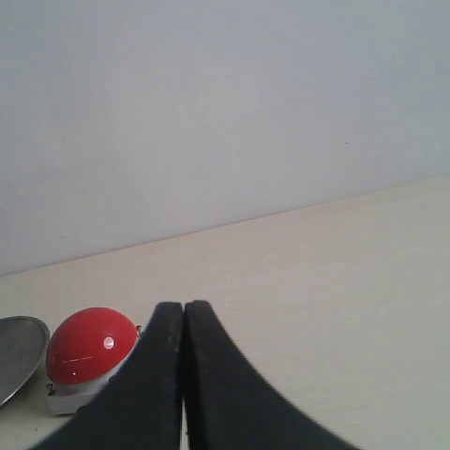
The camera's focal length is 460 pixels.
> how far the button from gripper fingers
A rough figure will do.
33 centimeters
